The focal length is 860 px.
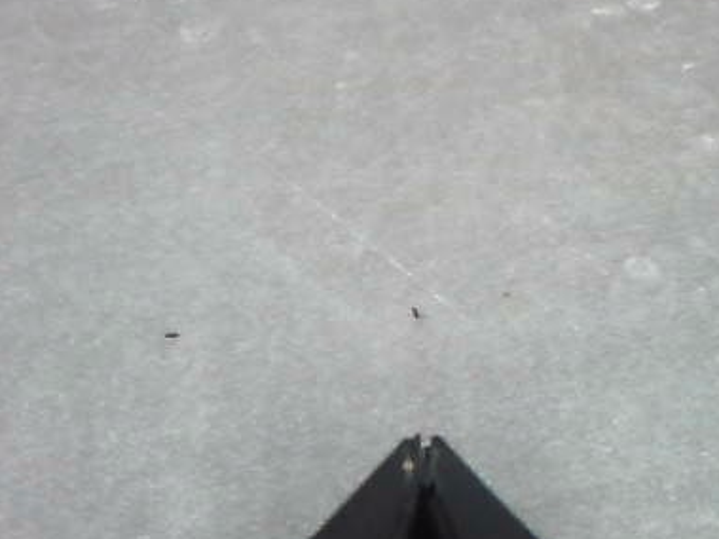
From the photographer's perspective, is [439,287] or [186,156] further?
[186,156]

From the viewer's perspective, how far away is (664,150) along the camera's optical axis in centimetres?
30.6

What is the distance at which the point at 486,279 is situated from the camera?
0.265 metres

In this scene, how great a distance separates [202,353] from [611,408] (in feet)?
0.383

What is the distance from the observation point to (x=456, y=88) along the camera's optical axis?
1.151 ft

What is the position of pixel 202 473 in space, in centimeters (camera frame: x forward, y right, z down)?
(22.2, -4.0, 5.2)

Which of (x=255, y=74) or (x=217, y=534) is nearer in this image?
(x=217, y=534)

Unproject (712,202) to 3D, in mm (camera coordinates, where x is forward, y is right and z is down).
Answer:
(282, 118, -23)

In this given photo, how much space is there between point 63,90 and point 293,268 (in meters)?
0.160

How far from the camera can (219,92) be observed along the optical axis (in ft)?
1.193

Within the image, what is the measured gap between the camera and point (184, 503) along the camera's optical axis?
0.216 metres

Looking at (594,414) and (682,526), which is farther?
(594,414)

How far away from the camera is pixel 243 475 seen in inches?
8.66

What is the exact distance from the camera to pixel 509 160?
0.310m

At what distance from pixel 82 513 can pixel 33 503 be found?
1.3cm

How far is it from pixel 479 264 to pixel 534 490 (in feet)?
0.276

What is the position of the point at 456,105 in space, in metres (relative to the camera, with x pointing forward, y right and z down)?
(0.341, 0.038, -0.065)

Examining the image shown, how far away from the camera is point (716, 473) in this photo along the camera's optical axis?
20.6cm

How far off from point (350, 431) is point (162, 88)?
0.202 m

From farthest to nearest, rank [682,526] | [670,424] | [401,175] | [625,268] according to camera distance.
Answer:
[401,175] → [625,268] → [670,424] → [682,526]

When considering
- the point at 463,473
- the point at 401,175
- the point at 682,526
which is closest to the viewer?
the point at 463,473

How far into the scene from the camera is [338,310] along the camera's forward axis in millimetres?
261

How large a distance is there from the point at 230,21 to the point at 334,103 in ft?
0.306
